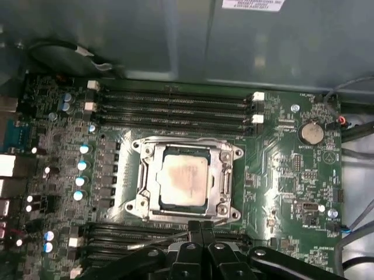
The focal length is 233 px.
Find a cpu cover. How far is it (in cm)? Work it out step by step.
Position in the image: (223, 175)
Opposite edges: (178, 222), (182, 138)
Apparent size = sqrt((182 - 178)^2 + (222 - 138)^2) = 84 px
Real size: about 7.6 cm
Depth = focal length * real size / apparent size = 233 * 7.6 / 84 = 21.1 cm
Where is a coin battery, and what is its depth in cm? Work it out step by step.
Position in the image: (311, 133)
Opposite edges: (301, 140), (322, 127)
Apparent size = sqrt((322 - 301)^2 + (140 - 127)^2) = 25 px
Real size: about 2.3 cm
Depth = focal length * real size / apparent size = 233 * 2.3 / 25 = 21.4 cm
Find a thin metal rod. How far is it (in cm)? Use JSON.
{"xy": [164, 239], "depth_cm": 19.7}
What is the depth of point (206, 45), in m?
0.159
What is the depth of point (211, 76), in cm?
20.8
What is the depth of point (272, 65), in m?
0.179
